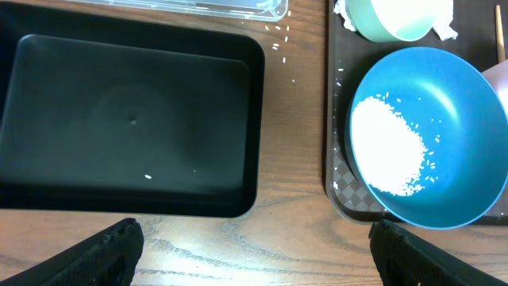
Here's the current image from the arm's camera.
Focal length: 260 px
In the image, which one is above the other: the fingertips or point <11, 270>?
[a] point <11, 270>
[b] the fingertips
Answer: [b] the fingertips
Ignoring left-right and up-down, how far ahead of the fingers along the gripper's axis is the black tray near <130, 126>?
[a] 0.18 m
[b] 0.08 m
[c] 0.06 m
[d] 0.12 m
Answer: [a] 0.18 m
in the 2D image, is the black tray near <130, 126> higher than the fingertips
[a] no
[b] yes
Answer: [b] yes
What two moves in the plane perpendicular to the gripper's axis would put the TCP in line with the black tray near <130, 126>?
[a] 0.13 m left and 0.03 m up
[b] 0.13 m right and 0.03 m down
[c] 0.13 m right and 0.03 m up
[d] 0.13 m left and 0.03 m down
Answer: [d] 0.13 m left and 0.03 m down
